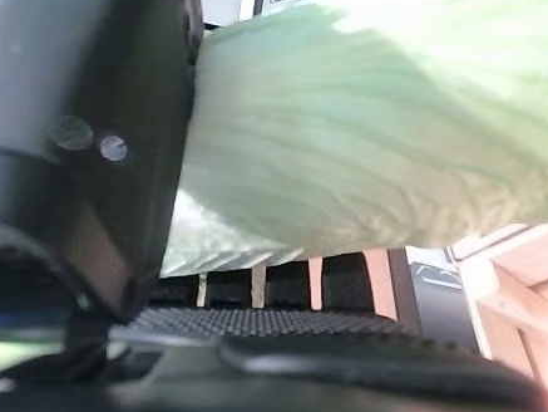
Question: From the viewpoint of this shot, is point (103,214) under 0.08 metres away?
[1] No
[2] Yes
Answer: 2

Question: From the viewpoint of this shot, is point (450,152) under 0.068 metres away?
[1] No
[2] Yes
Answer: 1

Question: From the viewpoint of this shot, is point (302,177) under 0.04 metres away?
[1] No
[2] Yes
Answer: 1

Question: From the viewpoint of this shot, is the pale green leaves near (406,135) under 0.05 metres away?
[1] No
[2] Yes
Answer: 1

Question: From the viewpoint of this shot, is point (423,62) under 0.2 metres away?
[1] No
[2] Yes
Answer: 2

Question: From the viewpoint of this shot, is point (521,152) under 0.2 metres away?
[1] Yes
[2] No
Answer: 1

